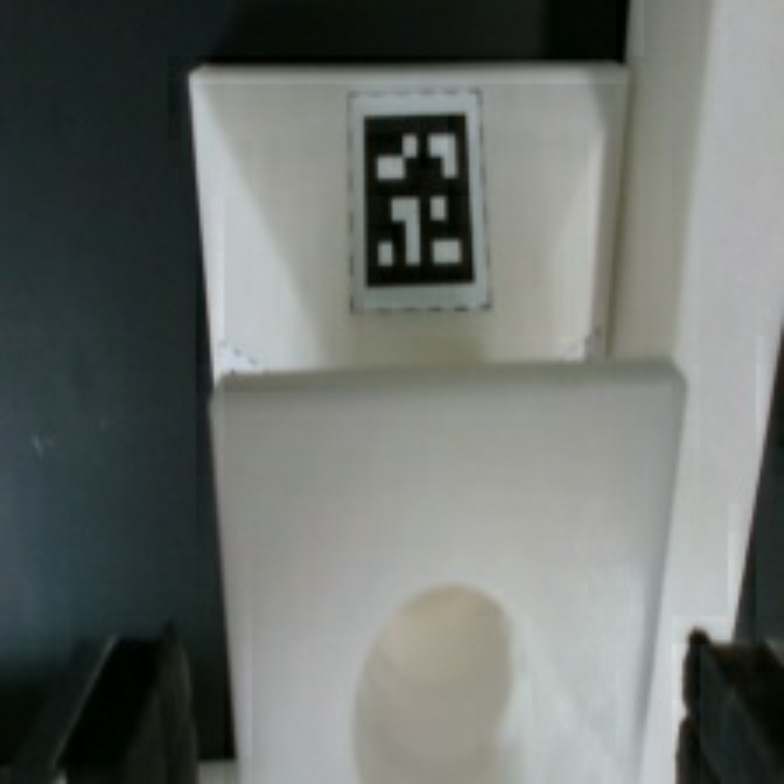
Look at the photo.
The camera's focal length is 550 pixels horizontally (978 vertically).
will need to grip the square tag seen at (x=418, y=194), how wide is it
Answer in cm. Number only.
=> 2.6
